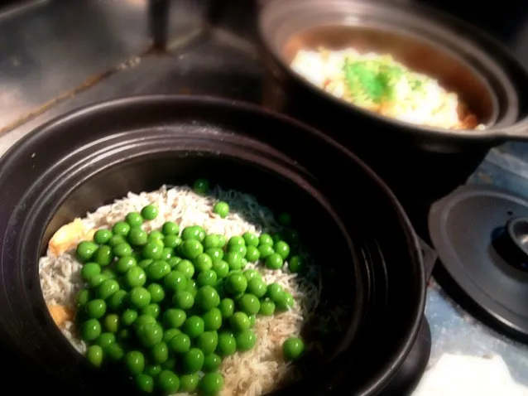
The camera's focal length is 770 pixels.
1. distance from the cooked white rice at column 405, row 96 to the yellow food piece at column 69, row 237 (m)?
Straight line: 0.196 m.
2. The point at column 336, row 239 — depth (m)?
Roughly 0.373 m.
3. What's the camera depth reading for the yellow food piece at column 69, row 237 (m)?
Estimated at 0.375 m.
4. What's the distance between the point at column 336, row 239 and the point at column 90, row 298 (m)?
That's roughly 0.120 m.
